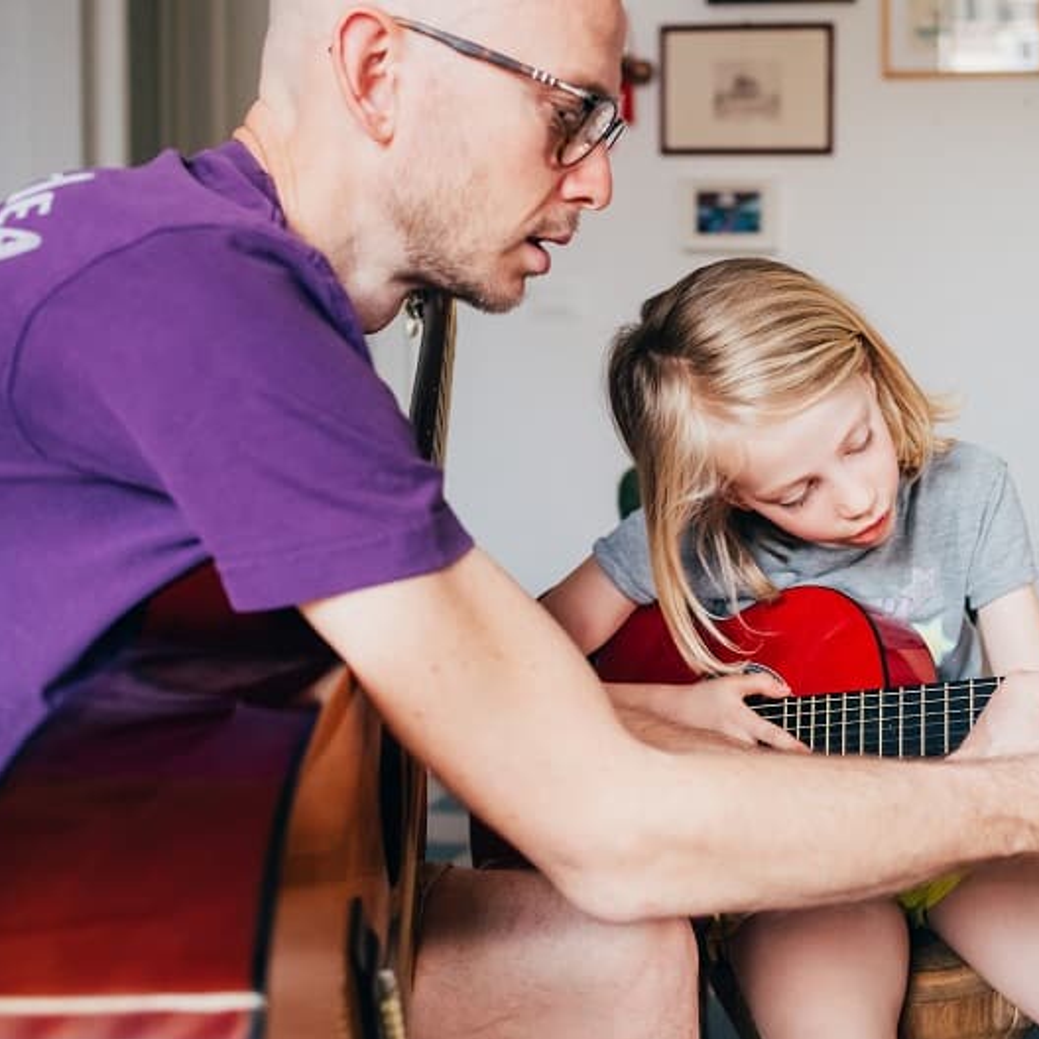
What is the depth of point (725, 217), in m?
4.141
